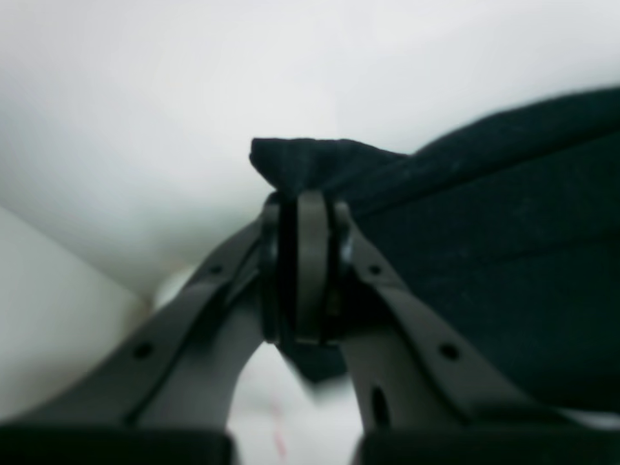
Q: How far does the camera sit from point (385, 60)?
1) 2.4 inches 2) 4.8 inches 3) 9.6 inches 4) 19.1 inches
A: 4)
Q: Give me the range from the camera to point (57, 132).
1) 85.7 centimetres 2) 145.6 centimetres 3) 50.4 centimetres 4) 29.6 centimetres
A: 3)
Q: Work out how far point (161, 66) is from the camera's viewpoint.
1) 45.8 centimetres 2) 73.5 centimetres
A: 1)
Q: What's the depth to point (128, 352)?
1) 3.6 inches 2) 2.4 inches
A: 2)
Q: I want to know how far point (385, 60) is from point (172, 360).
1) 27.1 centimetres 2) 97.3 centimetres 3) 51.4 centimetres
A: 3)
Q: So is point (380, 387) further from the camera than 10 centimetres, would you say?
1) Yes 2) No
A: 2)
